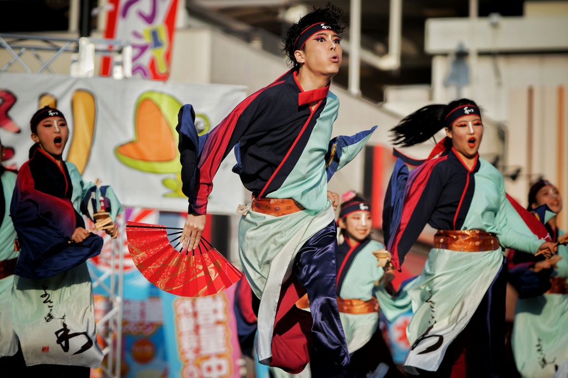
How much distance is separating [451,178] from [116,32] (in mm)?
8471

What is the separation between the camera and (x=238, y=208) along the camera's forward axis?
7715 mm

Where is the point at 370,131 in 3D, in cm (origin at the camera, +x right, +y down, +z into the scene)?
(49, -33, 826)

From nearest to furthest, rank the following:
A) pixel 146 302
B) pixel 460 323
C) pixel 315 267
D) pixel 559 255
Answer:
pixel 315 267 → pixel 460 323 → pixel 559 255 → pixel 146 302

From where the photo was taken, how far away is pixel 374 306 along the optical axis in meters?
11.4

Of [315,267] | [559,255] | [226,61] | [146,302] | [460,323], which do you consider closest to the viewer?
[315,267]

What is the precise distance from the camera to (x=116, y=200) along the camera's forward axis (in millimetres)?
9625

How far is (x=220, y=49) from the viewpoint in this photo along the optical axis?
1714 centimetres

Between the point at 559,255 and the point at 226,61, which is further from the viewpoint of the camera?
the point at 226,61

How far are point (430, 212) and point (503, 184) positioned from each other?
58cm

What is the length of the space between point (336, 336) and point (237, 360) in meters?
6.61

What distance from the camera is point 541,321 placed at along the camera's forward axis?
11141mm

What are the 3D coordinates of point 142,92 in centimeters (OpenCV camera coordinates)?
(-115, -78, 1185)

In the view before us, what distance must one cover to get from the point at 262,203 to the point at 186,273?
20.8 inches

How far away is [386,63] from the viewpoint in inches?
1126

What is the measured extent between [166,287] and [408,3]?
972 inches

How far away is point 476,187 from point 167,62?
312 inches

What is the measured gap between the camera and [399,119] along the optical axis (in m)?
23.2

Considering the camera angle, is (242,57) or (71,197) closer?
(71,197)

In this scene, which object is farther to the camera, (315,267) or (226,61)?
(226,61)

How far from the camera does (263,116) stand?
7332 millimetres

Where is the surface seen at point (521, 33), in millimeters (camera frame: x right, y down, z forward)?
(4419, -2900, 27266)

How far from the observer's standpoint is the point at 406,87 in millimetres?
28062
